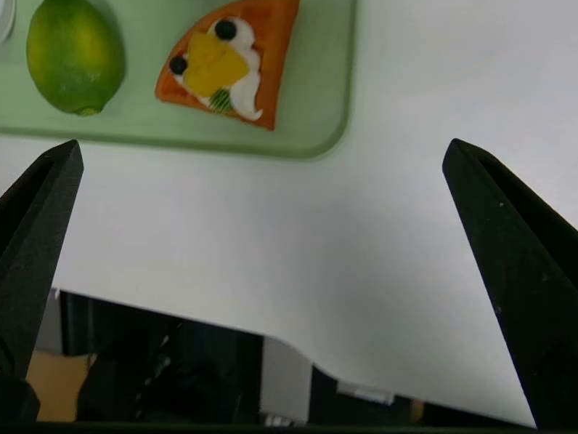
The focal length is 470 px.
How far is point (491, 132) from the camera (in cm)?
28.5
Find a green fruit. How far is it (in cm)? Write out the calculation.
Pixel: (76, 65)
Opposite edges: (31, 20), (116, 91)
Span in pixels = sqrt((116 - 31)^2 + (91 - 20)^2) = 111 px
Actual span: about 7.4 cm
Depth = focal length * actual span / span in pixels = 470 * 7.4 / 111 = 31.3 cm
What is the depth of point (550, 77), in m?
0.270
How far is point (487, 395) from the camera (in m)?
0.315
